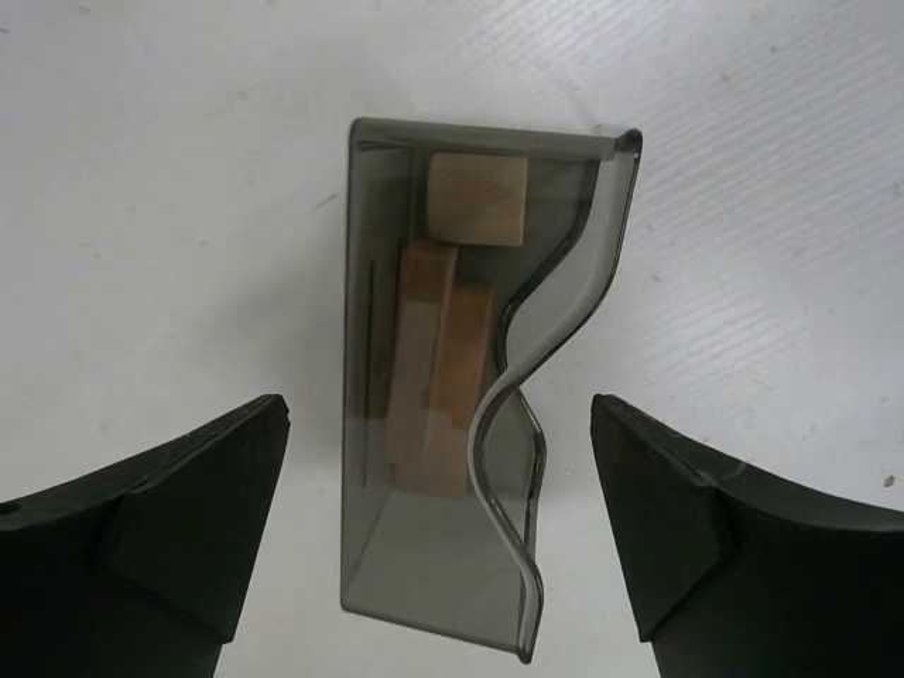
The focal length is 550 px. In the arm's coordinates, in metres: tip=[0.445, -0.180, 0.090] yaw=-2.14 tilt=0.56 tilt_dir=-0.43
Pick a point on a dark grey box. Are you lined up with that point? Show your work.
Dark grey box: at (410, 564)
Spot straight below the gripper: (454, 335)
Gap right in the image ≈ -0.023 m
Gap up in the image ≈ -0.119 m
Image right, in the arm's axes = (cos(yaw), sin(yaw)) = (cos(-2.14), sin(-2.14)) = (-0.539, -0.842)
Image up, in the arm's axes = (-sin(yaw), cos(yaw)) = (0.842, -0.539)
Move = gap right * image right + gap up * image up = -0.023 * (-0.539, -0.842) + (-0.119) * (0.842, -0.539) = (-0.088, 0.084) m
Goal = tip + move = (0.445, -0.180) + (-0.088, 0.084) = (0.357, -0.096) m
Distance to move = sqrt((-0.088)^2 + 0.084^2) = 0.122 m
Lined up (within 0.02 m)? 0.122 >= 0.02, so no
